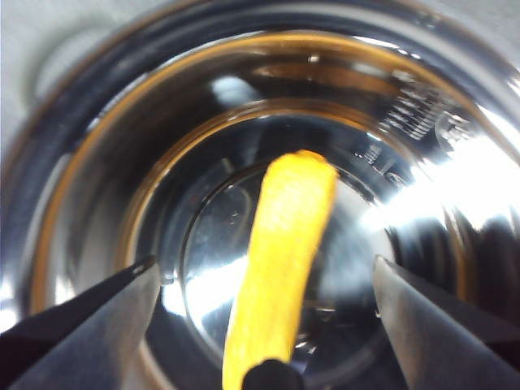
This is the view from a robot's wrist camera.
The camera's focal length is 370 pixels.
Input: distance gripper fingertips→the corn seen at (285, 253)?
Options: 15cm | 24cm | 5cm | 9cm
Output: 5cm
